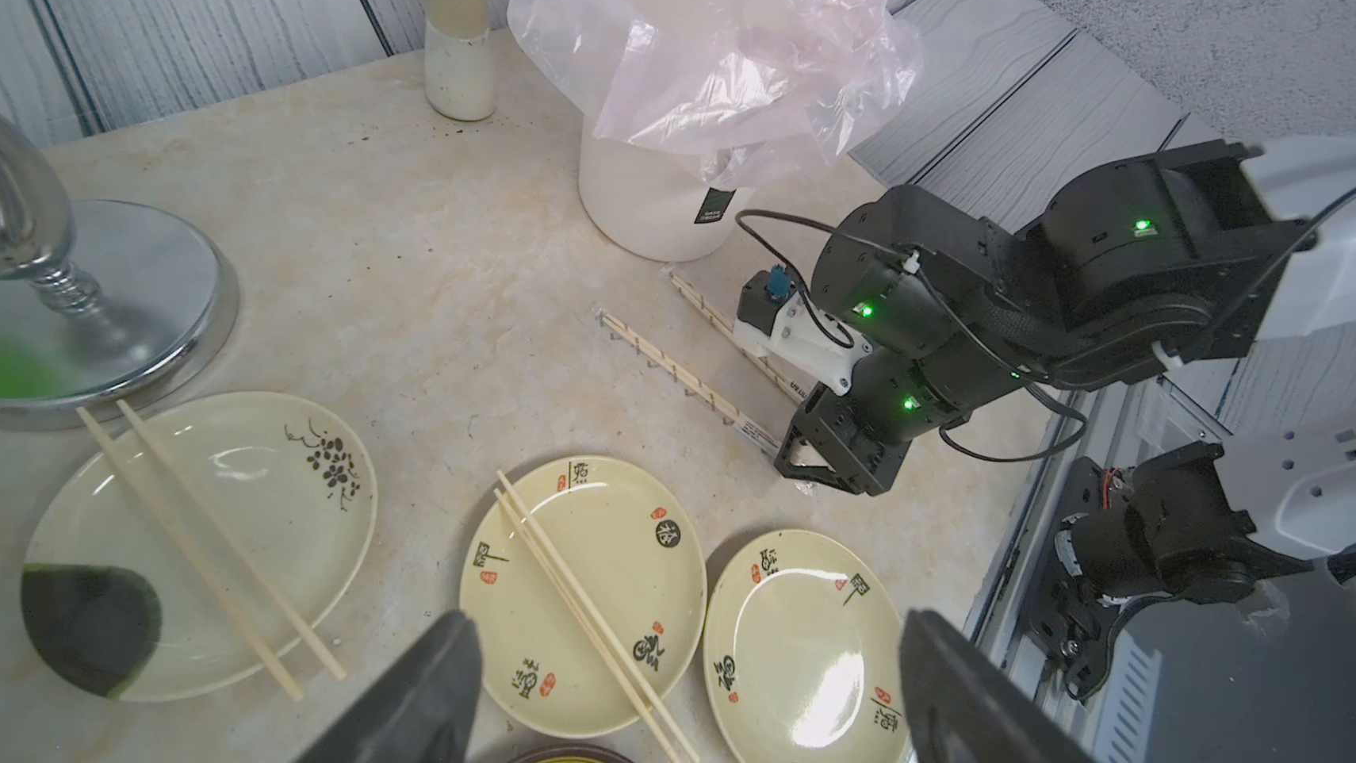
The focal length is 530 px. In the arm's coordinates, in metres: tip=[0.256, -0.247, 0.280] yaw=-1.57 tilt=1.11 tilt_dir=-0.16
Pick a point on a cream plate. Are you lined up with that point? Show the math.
Cream plate: at (618, 526)
Where the gripper would land, going straight down: (543, 700)
Error right in the picture ≈ 0.037 m
Error up in the picture ≈ 0.092 m
Picture right, in the arm's axes = (cos(yaw), sin(yaw)) = (cos(-1.57), sin(-1.57)) = (0.001, -1.000)
Picture up, in the arm's axes = (-sin(yaw), cos(yaw)) = (1.000, 0.001)
Move = error right × picture right + error up × picture up = 0.037 × (0.001, -1.000) + 0.092 × (1.000, 0.001) = (0.092, -0.037) m
Target = tip + move = (0.256, -0.247) + (0.092, -0.037) = (0.348, -0.284) m
Length of the move = √(0.092² + (-0.037)²) = 0.099 m
Lined up (within 0.02 m)? 0.099 ≥ 0.02, so no
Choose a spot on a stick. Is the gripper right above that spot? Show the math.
Stick: at (147, 436)
Where the gripper would land, going straight down: (543, 700)
Error right in the picture ≈ -0.234 m
Error up in the picture ≈ 0.113 m
Picture right, in the arm's axes = (cos(yaw), sin(yaw)) = (cos(-1.57), sin(-1.57)) = (0.001, -1.000)
Picture up, in the arm's axes = (-sin(yaw), cos(yaw)) = (1.000, 0.001)
Move = error right × picture right + error up × picture up = -0.234 × (0.001, -1.000) + 0.113 × (1.000, 0.001) = (0.113, 0.234) m
Target = tip + move = (0.256, -0.247) + (0.113, 0.234) = (0.369, -0.013) m
Length of the move = √(0.113² + 0.234²) = 0.260 m
Lined up (within 0.02 m)? 0.260 ≥ 0.02, so no
